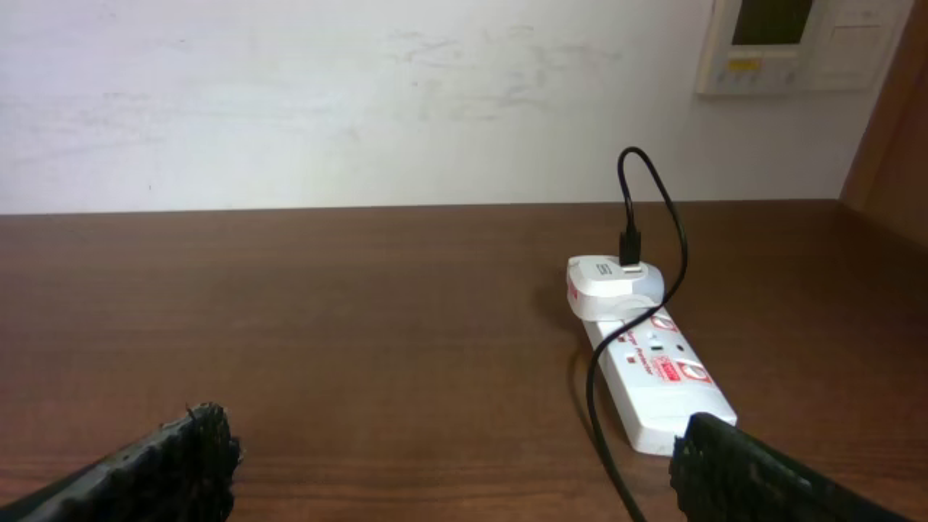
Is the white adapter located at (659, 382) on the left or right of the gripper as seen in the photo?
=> right
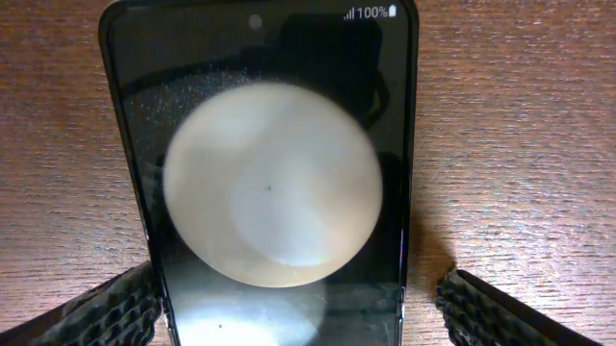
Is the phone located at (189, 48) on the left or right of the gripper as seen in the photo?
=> left
